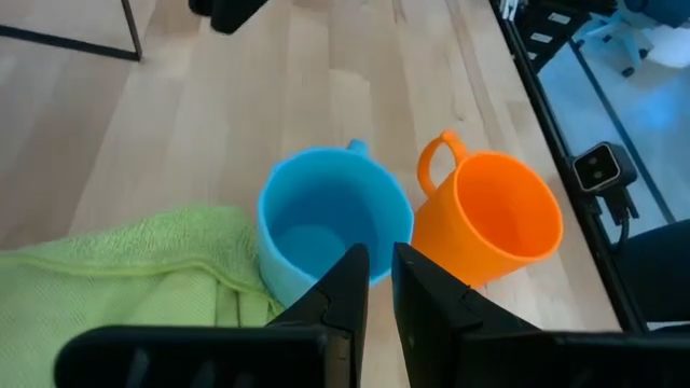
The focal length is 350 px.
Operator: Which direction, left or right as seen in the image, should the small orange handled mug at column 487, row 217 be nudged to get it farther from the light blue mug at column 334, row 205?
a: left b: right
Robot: b
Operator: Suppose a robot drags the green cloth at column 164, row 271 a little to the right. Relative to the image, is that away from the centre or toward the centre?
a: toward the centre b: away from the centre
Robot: a
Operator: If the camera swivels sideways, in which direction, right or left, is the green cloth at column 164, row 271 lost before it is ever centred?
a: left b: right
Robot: b
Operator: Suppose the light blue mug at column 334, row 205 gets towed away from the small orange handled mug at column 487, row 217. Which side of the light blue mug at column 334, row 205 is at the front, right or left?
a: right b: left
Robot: b
